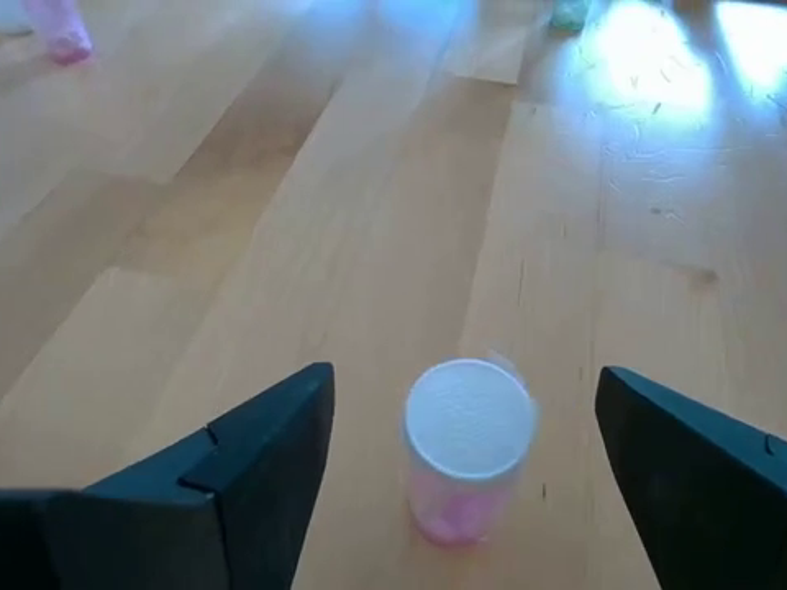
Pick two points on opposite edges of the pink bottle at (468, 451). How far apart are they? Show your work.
Physical span ~ 2.3 cm
Endpoints: (409, 451), (528, 451)
Span in pixels = 528 - 409 = 119 px
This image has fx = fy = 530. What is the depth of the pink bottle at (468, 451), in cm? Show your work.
Depth = focal length * physical span / span in pixels = 530 * 2.3 / 119 = 10.2 cm
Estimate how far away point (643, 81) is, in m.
0.301
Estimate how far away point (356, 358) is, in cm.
18.4
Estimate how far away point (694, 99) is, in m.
0.291
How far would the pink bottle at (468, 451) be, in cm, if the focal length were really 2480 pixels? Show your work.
Depth = focal length * physical span / span in pixels = 2480 * 2.3 / 119 = 47.9 cm
